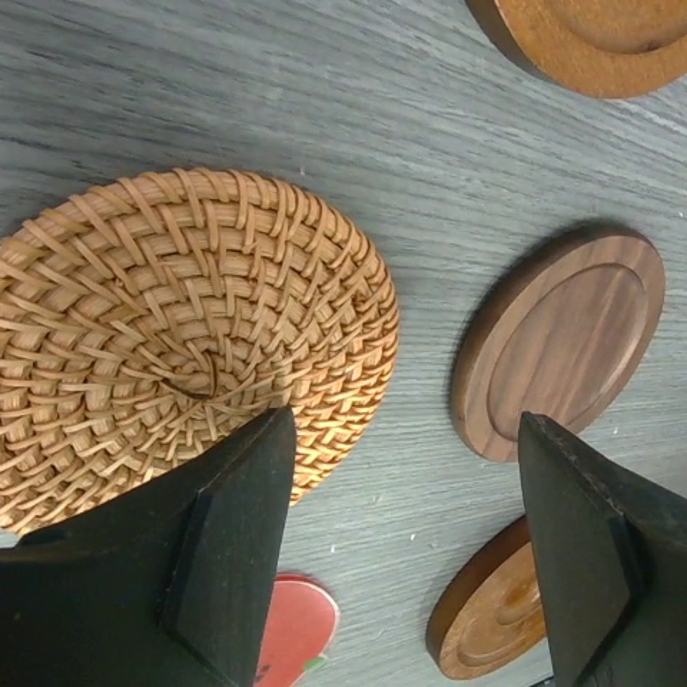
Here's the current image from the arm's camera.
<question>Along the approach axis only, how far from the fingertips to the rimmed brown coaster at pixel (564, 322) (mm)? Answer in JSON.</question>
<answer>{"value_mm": 48}</answer>
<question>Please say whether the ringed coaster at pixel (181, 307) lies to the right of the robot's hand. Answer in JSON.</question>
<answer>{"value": false}</answer>
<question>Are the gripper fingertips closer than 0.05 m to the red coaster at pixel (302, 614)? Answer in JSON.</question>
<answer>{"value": false}</answer>
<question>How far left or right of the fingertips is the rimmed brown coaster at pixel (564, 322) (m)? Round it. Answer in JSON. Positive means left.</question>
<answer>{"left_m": -0.05}</answer>
